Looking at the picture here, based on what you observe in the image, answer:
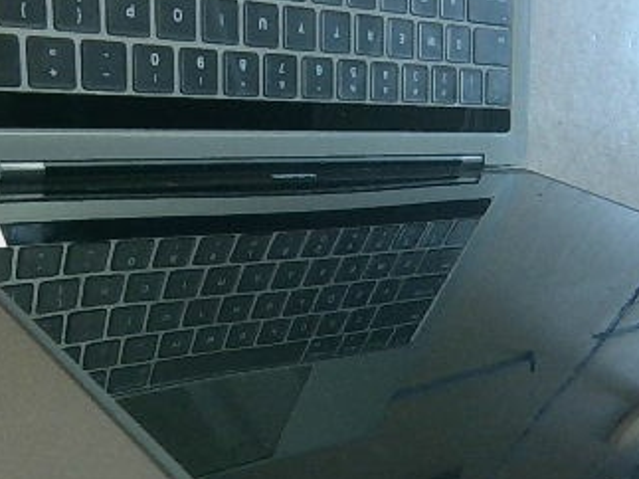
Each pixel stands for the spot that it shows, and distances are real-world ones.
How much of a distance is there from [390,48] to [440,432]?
23.8cm

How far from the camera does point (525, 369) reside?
22.5 cm

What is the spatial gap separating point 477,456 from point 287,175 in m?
0.197

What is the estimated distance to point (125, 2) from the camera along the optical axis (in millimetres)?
307

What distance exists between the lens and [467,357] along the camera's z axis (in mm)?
225

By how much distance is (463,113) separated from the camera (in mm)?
427

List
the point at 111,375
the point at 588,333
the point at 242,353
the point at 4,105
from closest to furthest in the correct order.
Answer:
the point at 111,375, the point at 242,353, the point at 588,333, the point at 4,105

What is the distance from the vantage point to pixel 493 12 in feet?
1.430

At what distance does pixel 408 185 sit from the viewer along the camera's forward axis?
0.390 meters

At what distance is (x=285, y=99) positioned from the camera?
0.357 metres

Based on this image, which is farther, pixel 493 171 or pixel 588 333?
pixel 493 171

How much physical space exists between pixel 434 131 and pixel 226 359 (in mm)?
238

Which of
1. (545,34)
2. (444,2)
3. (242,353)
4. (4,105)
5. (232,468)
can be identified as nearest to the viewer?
(232,468)

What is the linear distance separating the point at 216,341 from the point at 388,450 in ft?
0.168

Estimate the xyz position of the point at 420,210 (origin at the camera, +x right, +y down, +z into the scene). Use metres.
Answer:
(0.038, -0.011, 0.353)

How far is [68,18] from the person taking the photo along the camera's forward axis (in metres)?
0.294

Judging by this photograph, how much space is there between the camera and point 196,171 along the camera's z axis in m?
0.333

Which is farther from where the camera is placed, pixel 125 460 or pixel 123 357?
pixel 125 460

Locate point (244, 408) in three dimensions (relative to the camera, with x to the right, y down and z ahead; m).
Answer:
(-0.015, 0.033, 0.181)

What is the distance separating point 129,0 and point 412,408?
18.3 centimetres

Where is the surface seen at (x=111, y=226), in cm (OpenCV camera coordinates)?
(-6.2, -0.4, 27.2)

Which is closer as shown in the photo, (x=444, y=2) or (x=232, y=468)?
(x=232, y=468)

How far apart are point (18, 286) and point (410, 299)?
0.342 ft
